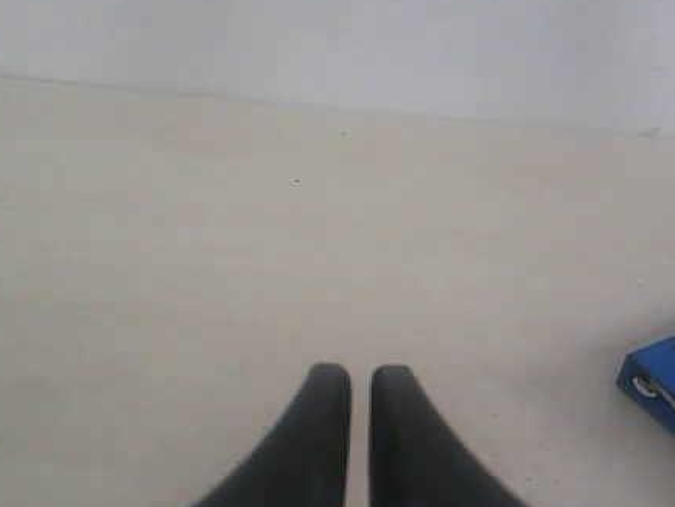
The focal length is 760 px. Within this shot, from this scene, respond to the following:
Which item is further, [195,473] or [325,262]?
[325,262]

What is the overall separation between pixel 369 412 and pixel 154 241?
38.9 cm

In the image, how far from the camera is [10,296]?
421 millimetres

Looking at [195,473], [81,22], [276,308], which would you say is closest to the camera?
[195,473]

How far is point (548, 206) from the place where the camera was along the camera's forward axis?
1.869ft

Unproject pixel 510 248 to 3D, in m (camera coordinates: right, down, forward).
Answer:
(0.118, -0.004, 0.515)

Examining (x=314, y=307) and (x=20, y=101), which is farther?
(x=20, y=101)

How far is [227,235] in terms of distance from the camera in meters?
0.49

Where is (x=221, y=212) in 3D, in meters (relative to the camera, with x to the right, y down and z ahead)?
(-0.077, -0.028, 0.513)

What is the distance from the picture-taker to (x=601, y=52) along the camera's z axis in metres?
0.64

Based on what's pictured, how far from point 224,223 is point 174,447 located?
0.19 meters

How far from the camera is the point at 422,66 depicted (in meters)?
0.64

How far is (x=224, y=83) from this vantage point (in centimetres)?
64.5

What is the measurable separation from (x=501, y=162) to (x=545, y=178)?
0.04 meters

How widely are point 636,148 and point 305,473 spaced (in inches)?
26.02

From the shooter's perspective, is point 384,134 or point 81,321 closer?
point 81,321

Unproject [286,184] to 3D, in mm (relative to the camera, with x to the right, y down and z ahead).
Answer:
(-36, -50, 552)

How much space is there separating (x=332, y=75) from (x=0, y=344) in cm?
35.8

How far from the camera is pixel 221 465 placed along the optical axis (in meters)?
0.34

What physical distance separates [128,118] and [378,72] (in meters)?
0.21

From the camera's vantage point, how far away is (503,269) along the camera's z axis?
1.618 ft

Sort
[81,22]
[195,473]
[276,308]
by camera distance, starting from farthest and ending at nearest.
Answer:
[81,22] → [276,308] → [195,473]

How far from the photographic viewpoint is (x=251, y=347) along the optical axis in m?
0.41
